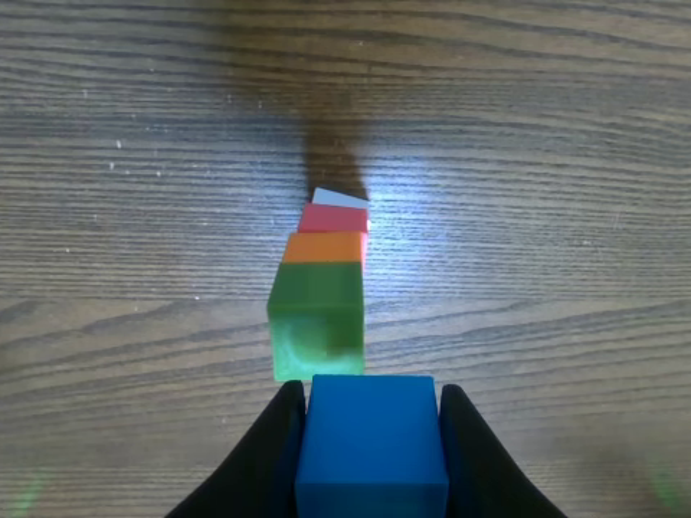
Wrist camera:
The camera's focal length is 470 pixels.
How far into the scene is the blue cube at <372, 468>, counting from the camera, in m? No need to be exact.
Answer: 0.08 m
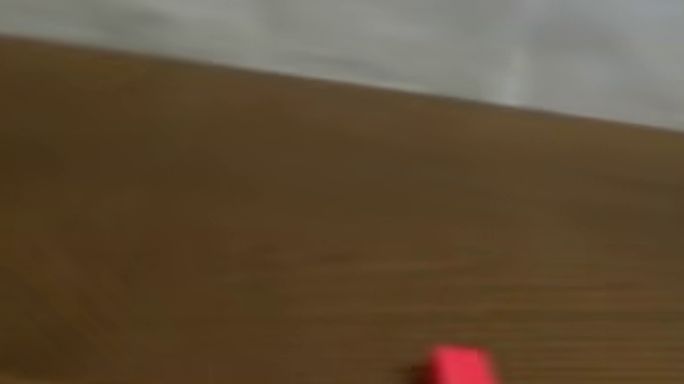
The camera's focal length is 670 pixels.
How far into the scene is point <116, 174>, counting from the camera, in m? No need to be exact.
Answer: 0.44 m
